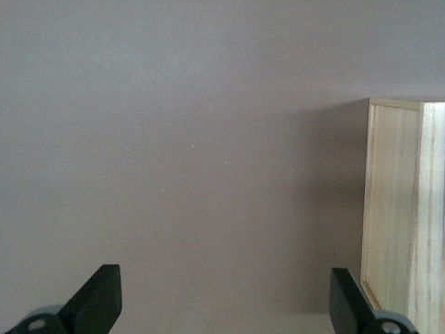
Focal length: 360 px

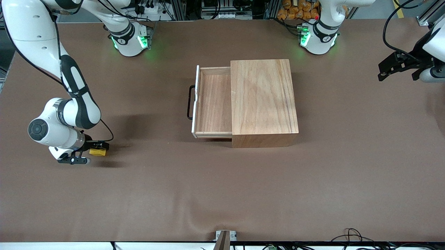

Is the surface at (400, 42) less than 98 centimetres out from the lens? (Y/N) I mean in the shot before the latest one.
Y.
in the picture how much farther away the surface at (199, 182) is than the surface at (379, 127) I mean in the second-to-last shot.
Around 10 centimetres.
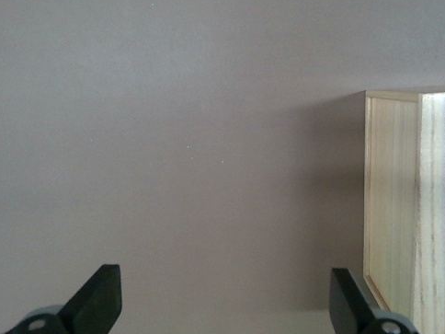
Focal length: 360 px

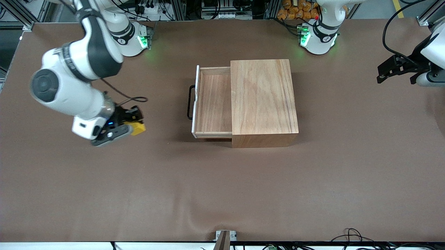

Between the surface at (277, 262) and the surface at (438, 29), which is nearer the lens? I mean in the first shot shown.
The surface at (438, 29).
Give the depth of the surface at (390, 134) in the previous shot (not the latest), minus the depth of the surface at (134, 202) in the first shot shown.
-19 centimetres.
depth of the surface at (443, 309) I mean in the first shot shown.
Around 43 centimetres.
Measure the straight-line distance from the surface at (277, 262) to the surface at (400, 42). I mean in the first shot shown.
Around 44 centimetres.
